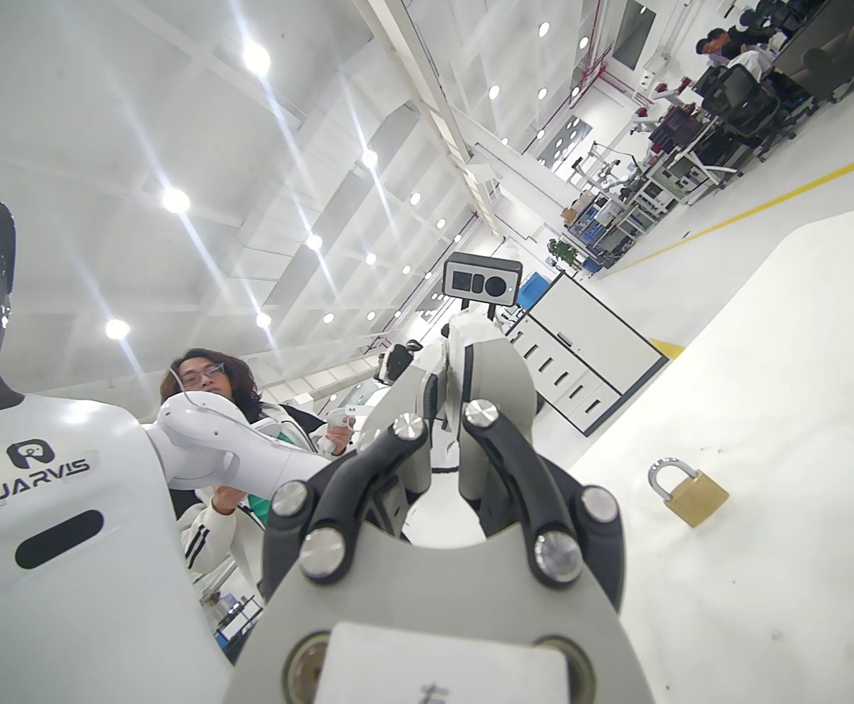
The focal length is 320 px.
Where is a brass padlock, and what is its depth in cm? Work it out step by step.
Position in the image: (698, 497)
Opposite edges: (668, 507), (698, 471)
Size in pixels = sqrt((698 - 668)^2 + (507 - 471)^2) = 47 px
Physical size ≈ 4.2 cm
Distance from the camera = focal length * physical size / size in pixels = 320 * 4.2 / 47 = 28.6 cm
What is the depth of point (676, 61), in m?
5.038
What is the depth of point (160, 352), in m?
3.613
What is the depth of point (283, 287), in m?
4.523
